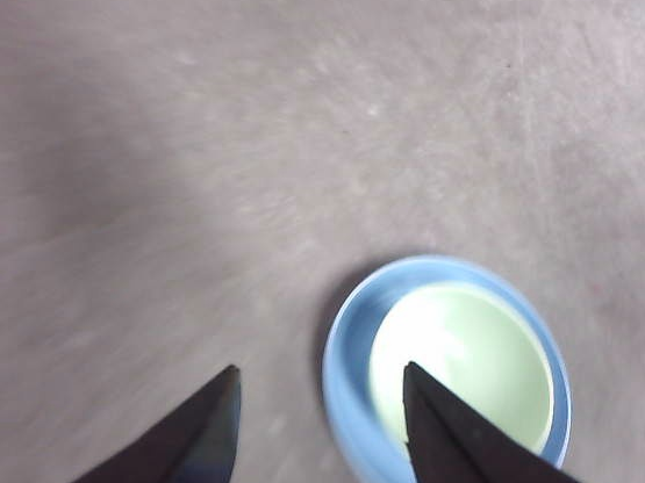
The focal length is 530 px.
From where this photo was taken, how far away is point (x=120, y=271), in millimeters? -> roughly 387 millimeters
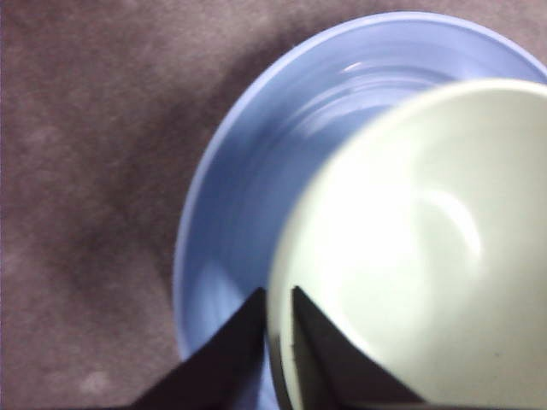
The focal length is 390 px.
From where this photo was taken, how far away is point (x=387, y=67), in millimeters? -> roughly 160 millimeters
